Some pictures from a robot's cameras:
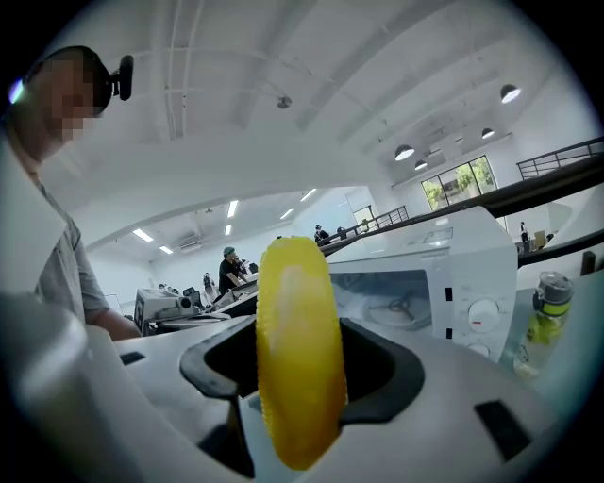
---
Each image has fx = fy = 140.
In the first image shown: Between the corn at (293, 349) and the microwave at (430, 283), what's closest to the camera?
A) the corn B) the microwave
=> A
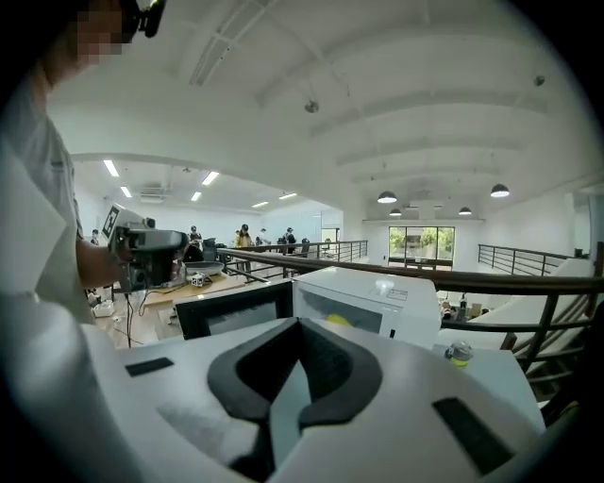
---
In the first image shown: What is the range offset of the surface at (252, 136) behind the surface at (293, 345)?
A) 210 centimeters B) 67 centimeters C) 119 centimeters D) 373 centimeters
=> A
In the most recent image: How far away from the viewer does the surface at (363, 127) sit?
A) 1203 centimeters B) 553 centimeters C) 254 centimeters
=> C
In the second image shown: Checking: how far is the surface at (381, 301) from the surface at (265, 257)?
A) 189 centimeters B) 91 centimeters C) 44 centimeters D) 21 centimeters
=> B
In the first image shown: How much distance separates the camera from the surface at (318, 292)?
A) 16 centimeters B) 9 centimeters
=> B
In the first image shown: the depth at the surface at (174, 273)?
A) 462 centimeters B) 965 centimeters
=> A
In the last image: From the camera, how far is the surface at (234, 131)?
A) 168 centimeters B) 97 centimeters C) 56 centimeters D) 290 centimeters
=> A
